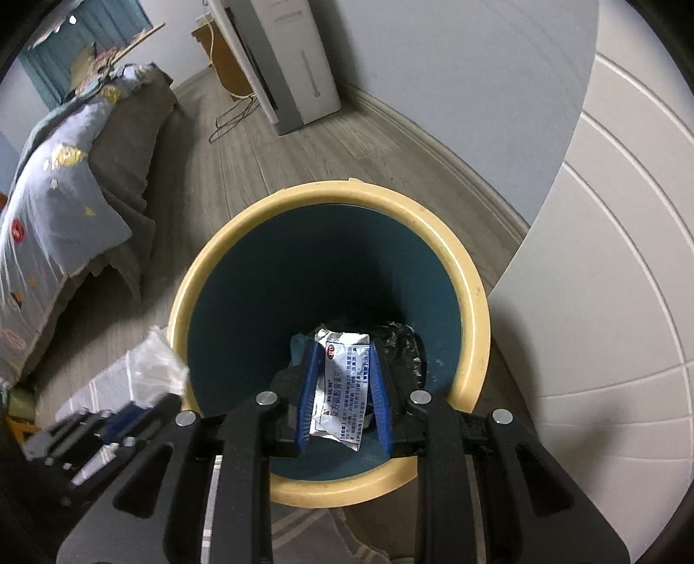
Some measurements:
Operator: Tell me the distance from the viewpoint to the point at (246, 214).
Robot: The depth is 23.5 cm.
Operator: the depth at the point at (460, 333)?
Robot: Depth: 16.4 cm.
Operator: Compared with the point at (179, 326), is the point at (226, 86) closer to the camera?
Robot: Nope
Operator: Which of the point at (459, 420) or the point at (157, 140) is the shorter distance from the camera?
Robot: The point at (459, 420) is closest.
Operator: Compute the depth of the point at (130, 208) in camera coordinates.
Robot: Roughly 54.5 cm.
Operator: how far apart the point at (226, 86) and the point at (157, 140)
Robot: Straight line: 61.9 cm.
